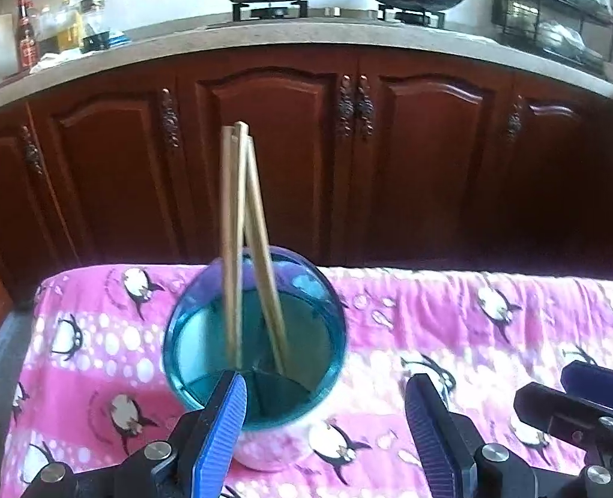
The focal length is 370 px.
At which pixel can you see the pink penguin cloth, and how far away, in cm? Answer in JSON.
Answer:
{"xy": [538, 321], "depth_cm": 34.3}

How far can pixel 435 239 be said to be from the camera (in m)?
1.049

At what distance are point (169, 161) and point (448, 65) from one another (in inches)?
27.47

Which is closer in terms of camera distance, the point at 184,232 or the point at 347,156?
the point at 347,156

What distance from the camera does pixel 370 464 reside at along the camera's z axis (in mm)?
264

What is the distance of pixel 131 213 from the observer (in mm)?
920

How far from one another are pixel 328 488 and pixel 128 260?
952 millimetres

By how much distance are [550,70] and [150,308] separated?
100.5cm

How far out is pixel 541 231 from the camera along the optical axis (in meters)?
1.051

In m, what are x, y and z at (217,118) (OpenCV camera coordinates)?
(-0.203, -0.302, 0.796)

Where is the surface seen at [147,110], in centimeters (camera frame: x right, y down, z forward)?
(-36.5, -32.8, 76.0)

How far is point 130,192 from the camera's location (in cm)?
88.2

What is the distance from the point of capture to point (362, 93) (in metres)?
0.785

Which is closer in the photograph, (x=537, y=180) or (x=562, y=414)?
(x=562, y=414)

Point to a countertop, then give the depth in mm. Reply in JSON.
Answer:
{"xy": [329, 37], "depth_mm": 687}

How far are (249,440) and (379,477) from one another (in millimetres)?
130

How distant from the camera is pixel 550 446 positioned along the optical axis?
0.256 m

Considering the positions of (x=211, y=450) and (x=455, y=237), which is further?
(x=455, y=237)

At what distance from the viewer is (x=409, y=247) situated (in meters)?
1.064
